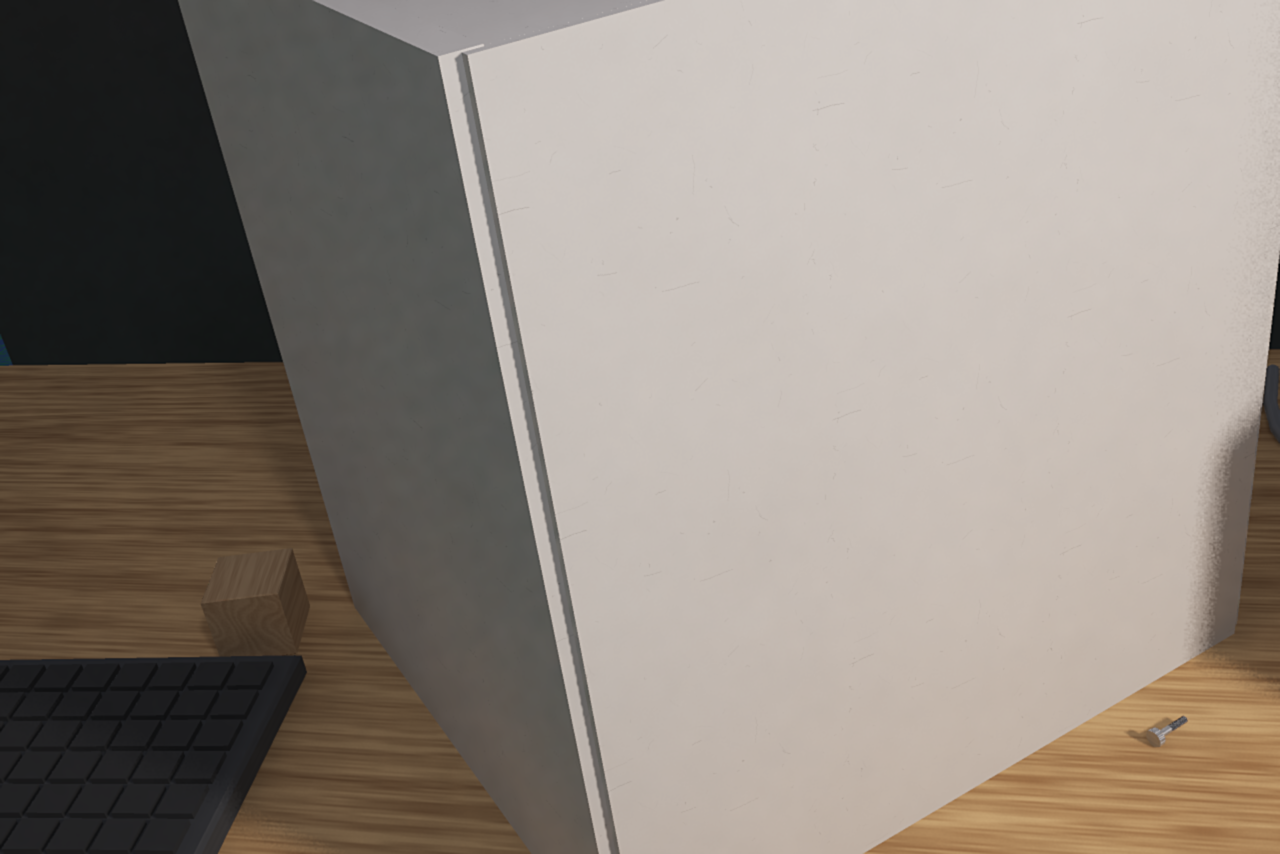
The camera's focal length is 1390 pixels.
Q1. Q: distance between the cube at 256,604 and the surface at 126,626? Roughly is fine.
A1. ~4 inches

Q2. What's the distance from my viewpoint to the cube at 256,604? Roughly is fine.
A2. Roughly 25 inches.

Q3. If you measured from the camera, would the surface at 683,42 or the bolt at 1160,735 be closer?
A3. It's the surface at 683,42.

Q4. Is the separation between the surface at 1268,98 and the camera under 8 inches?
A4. no

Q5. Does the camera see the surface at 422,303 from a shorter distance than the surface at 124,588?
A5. yes

